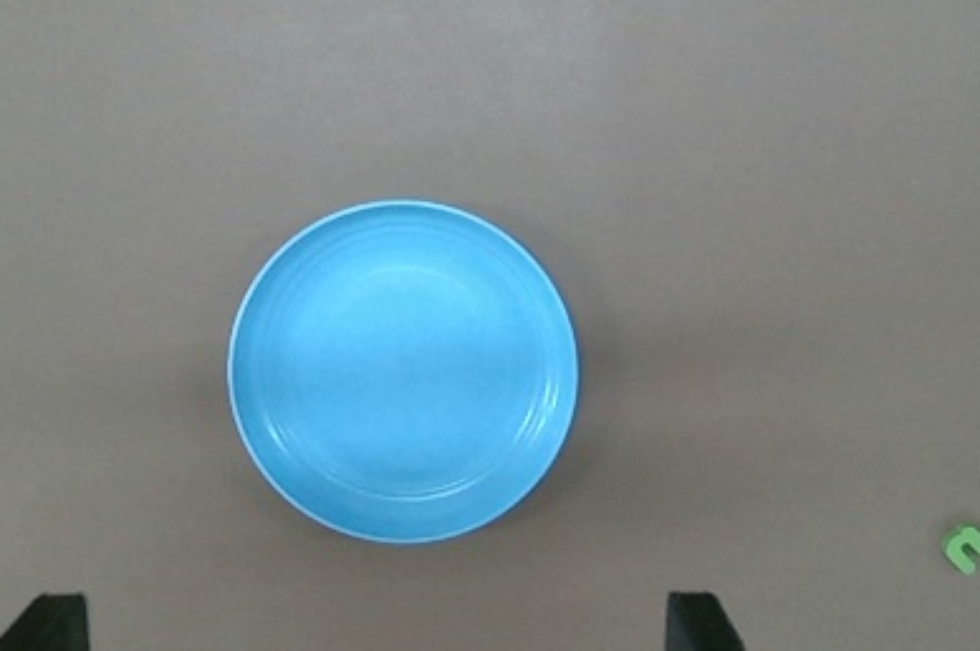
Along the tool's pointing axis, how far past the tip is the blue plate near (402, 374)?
Around 40.4 centimetres.
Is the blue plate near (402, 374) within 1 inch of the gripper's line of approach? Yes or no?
No.
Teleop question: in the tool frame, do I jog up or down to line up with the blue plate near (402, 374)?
Down.
